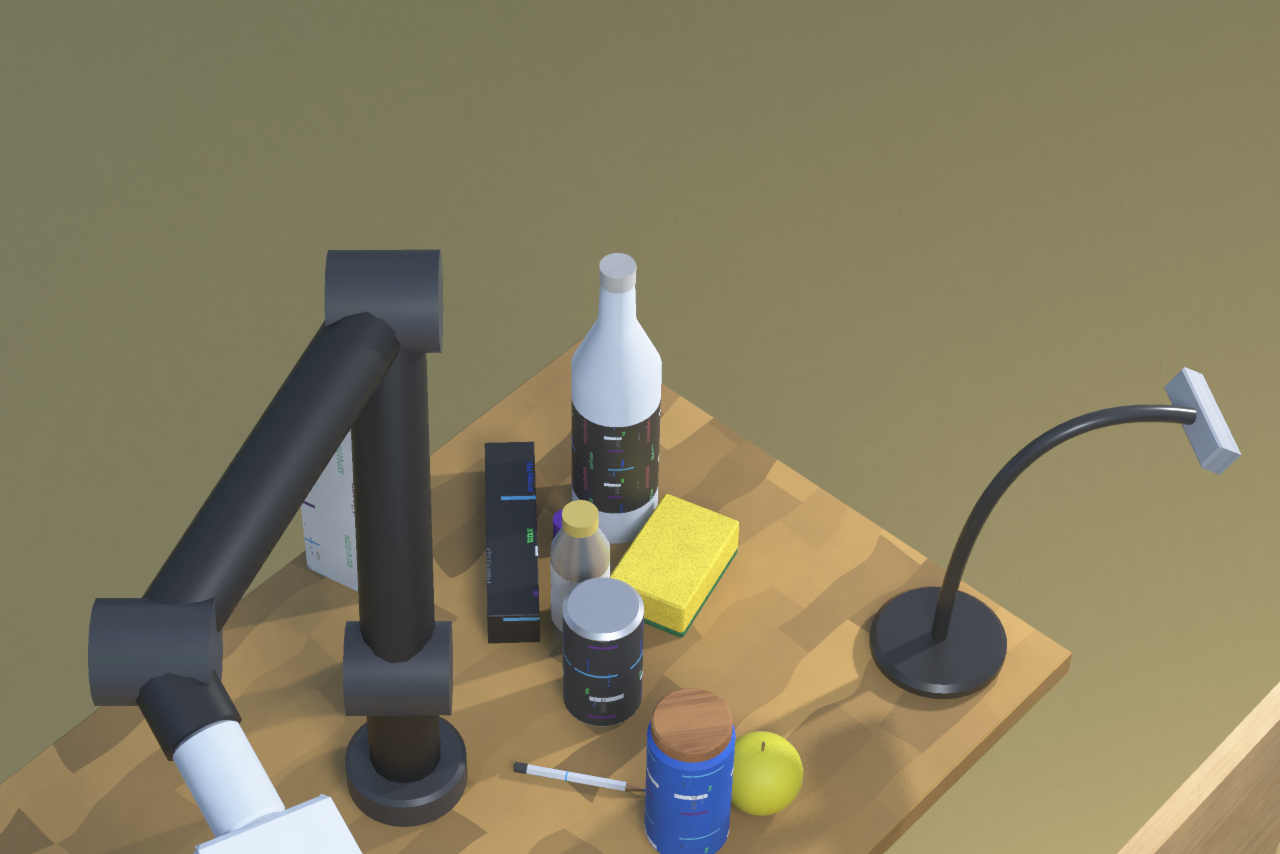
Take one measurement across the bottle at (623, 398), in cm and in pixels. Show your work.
Physical span: about 7.5 cm
Opposite edges: (571, 398), (660, 398)
Span in pixels = 660 - 571 = 89 px
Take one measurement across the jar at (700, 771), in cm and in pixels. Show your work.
Physical span: about 6.6 cm
Opposite edges: (646, 769), (732, 773)
Span in pixels = sqrt((732 - 646)^2 + (773 - 769)^2) = 86 px
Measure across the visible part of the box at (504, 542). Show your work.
Physical span: about 4.3 cm
Opposite edges: (486, 543), (536, 542)
Span in pixels = sqrt((536 - 486)^2 + (543 - 542)^2) = 50 px
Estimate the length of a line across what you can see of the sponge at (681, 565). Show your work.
Physical span: about 7.9 cm
Opposite edges: (636, 537), (714, 586)
Span in pixels = sqrt((714 - 636)^2 + (586 - 537)^2) = 92 px
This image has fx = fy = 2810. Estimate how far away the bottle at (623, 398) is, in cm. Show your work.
Distance = focal length * physical span / span in pixels = 2810 * 7.5 / 89 = 236.8 cm
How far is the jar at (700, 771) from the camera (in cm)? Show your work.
Distance = focal length * physical span / span in pixels = 2810 * 6.6 / 86 = 215.7 cm
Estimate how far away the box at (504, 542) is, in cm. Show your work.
Distance = focal length * physical span / span in pixels = 2810 * 4.3 / 50 = 241.7 cm
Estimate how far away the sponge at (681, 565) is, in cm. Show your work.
Distance = focal length * physical span / span in pixels = 2810 * 7.9 / 92 = 241.3 cm
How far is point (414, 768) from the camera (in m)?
2.238
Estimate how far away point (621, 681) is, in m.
2.291
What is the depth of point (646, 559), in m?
2.406
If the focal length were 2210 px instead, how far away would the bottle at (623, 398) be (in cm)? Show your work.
Distance = focal length * physical span / span in pixels = 2210 * 7.5 / 89 = 186.2 cm
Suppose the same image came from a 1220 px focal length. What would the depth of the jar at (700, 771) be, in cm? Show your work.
Distance = focal length * physical span / span in pixels = 1220 * 6.6 / 86 = 93.6 cm
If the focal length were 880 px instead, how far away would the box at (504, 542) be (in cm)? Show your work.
Distance = focal length * physical span / span in pixels = 880 * 4.3 / 50 = 75.7 cm
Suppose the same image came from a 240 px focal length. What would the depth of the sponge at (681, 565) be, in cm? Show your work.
Distance = focal length * physical span / span in pixels = 240 * 7.9 / 92 = 20.6 cm
